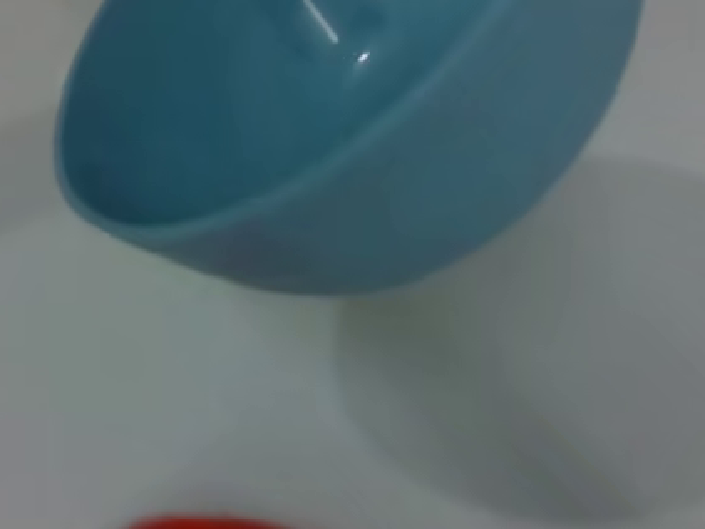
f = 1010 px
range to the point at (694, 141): 0.41 meters.
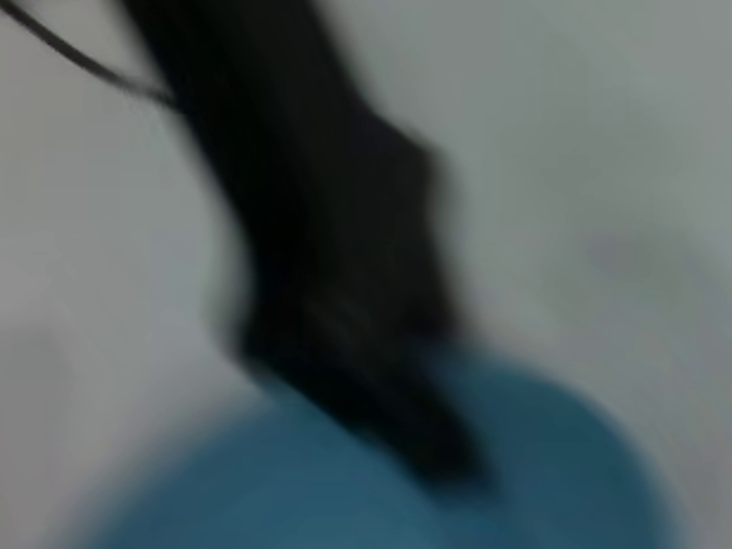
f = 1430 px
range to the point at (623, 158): 0.59 meters.
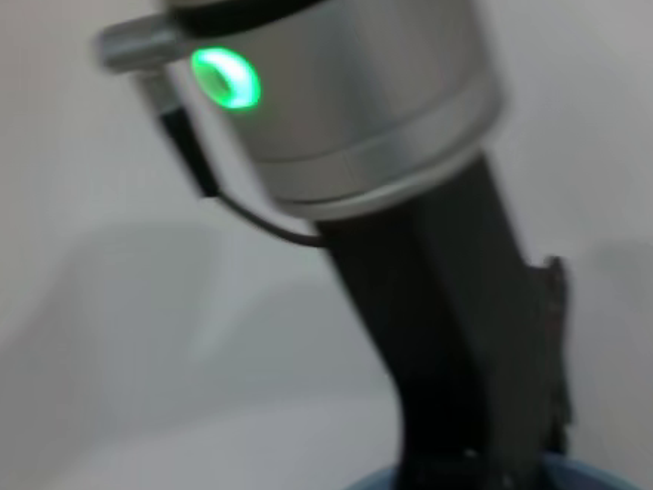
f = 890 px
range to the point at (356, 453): 0.40 meters.
